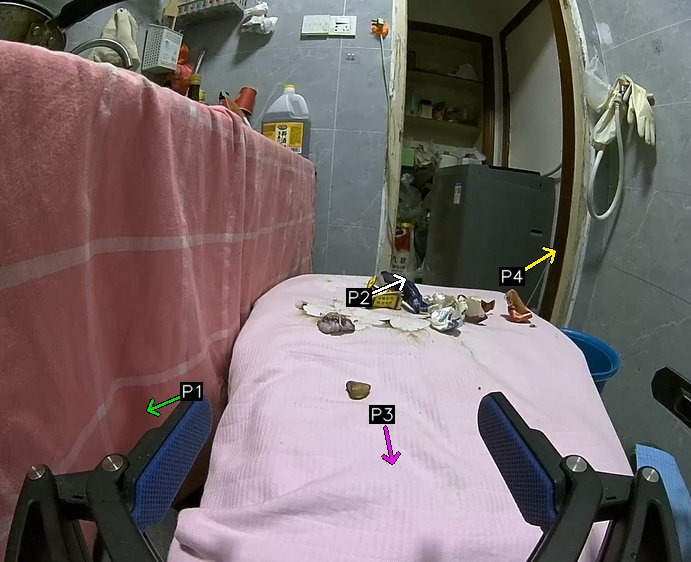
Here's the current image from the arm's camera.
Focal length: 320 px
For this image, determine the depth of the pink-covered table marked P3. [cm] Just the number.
18.8

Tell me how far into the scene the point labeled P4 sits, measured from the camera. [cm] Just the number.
105.8

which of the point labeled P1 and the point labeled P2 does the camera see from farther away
point labeled P2

